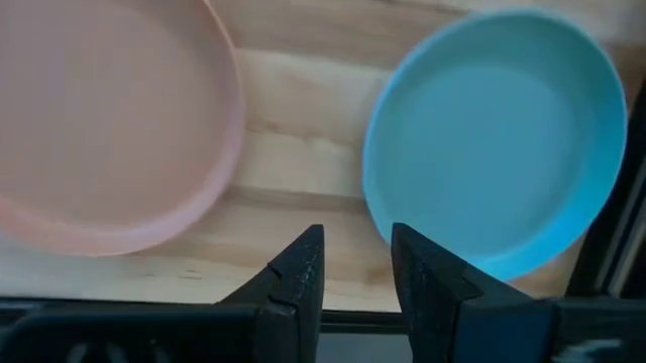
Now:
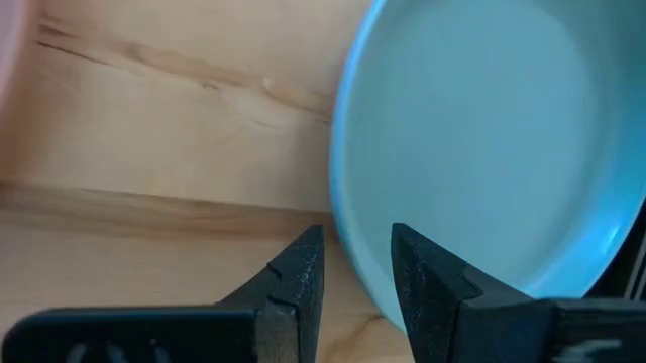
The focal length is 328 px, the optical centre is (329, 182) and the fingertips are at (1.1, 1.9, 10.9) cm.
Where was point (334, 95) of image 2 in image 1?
[364, 138]
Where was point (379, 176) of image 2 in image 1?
[391, 179]
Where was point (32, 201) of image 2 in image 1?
[243, 193]
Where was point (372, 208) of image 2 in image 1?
[389, 199]
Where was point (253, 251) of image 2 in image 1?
[325, 216]
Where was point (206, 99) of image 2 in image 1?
[302, 145]
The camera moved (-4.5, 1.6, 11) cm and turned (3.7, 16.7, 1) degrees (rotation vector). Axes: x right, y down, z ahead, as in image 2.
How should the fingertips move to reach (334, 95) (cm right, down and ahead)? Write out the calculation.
Match in image 1: (364, 138)
Lens distortion: small
Without the rotation = (364, 138) rotated by (-3.7, -16.7, -1) degrees = (267, 159)
Parallax in x = 267 - 334 = -67 px
Pixels from centre = 267 - 329 = -62 px
Depth = (focal length * move right - pixels from centre * move ahead) / parallax = (328 * (-4.5) - (-62) * 11) / (-67) = (-1476 - (-682)) / (-67) = -794 / (-67) = 11.9 cm
Right of the camera = (x - centre x) * depth / focal length = (334 - 329) * 11.9 / 328 = 0.2 cm
Down from the camera = (y - centre y) * depth / focal length = (95 - 182) * 11.9 / 328 = -3.2 cm
From the fingertips = (right, down, depth) - fingertips = (0.2, -3.2, 11.9) - (1.1, 1.9, 10.9) = (-0.9, -5.1, 1.0) cm
Between the fingers? no
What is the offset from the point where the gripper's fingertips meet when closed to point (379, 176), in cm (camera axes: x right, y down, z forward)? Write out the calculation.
Match in image 1: (391, 179)
Lens distortion: small
Without the rotation = (391, 179) rotated by (-3.7, -16.7, -1) degrees = (295, 200)
Parallax in x = 295 - 379 = -84 px
Pixels from centre = 295 - 329 = -34 px
Depth = (focal length * move right - pixels from centre * move ahead) / parallax = (328 * (-4.5) - (-34) * 11) / (-84) = (-1476 - (-374)) / (-84) = -1102 / (-84) = 13.1 cm
Right of the camera = (x - centre x) * depth / focal length = (379 - 329) * 13.1 / 328 = 2.0 cm
Down from the camera = (y - centre y) * depth / focal length = (176 - 182) * 13.1 / 328 = -0.2 cm
From the fingertips = (right, down, depth) - fingertips = (2.0, -0.2, 13.1) - (1.1, 1.9, 10.9) = (0.9, -2.1, 2.2) cm
Between the fingers? no
